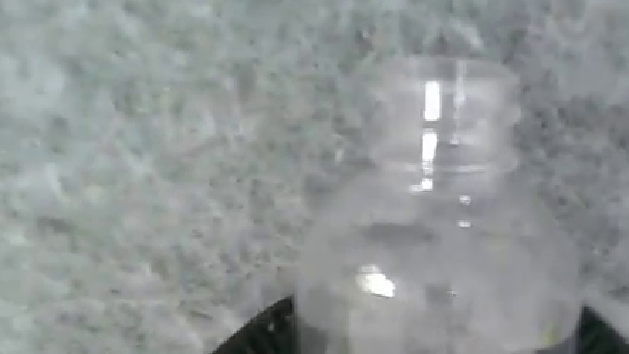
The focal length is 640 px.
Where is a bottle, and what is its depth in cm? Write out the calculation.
Position in the image: (439, 285)
Endpoints: (295, 300), (579, 308)
Span in the image = sqrt((579 - 295)^2 + (308 - 300)^2) = 284 px
True span: about 5.0 cm
Depth = focal length * true span / span in the image = 640 * 5.0 / 284 = 11.3 cm
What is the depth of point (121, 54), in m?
0.105
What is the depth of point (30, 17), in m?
0.102
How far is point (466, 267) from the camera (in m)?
0.106
